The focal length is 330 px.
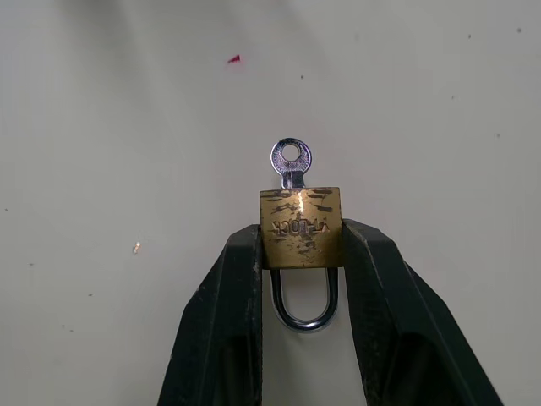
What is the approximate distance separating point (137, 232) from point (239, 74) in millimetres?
74

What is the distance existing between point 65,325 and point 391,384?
0.096 meters

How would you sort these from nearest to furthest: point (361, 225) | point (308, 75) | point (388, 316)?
point (388, 316) → point (361, 225) → point (308, 75)

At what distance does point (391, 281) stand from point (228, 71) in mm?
105

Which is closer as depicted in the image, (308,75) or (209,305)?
(209,305)

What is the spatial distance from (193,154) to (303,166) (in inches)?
1.62

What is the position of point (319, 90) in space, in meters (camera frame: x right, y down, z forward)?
(0.022, -0.046, 0.135)

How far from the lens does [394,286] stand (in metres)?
0.067

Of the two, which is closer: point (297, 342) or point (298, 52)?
point (297, 342)

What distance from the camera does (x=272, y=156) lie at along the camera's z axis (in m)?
0.112

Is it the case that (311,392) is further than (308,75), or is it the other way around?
(308,75)

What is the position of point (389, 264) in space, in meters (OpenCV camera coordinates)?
(0.026, 0.013, 0.072)

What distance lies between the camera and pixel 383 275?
2.72 inches

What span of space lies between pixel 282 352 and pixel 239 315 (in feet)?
0.142

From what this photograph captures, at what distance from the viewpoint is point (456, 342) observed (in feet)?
0.198

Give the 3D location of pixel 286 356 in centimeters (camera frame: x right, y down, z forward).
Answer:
(0.6, 4.6, 10.0)

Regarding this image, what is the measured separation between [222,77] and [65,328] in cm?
10.6

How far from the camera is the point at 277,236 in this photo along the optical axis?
0.095 m

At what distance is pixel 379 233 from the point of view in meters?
0.085

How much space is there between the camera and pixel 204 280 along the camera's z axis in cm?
7.4

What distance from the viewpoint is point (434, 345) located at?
0.059 m

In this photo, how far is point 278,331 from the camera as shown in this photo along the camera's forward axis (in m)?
0.103

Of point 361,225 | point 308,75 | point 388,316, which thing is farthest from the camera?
point 308,75
